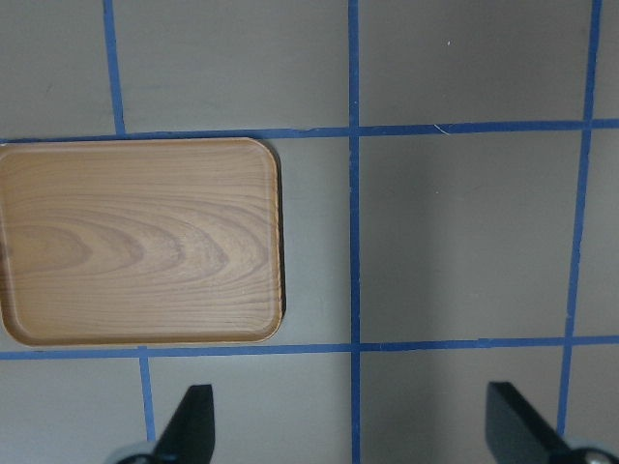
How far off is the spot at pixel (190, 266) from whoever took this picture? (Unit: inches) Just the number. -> 19.4
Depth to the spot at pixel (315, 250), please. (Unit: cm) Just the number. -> 49.0
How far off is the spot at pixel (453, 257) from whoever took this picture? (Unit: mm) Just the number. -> 492
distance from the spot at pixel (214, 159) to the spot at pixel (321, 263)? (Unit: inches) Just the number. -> 6.3
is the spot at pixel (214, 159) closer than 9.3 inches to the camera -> Nope
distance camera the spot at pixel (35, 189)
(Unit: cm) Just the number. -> 47.6
